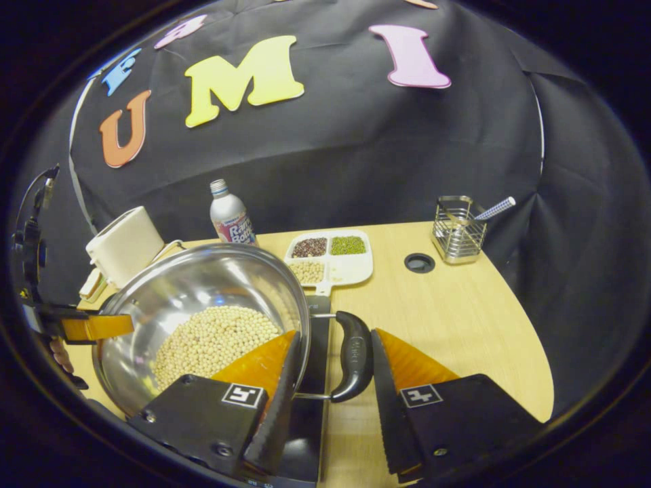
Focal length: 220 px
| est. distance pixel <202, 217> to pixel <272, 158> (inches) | 12.9 |
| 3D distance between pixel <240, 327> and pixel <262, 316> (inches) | 1.1 |
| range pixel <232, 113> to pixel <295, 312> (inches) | 23.7 |
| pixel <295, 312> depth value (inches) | 6.7 |
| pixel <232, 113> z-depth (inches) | 18.2 |
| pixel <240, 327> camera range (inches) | 7.9 |
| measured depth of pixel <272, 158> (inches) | 21.1 |
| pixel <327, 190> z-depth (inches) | 22.8 |
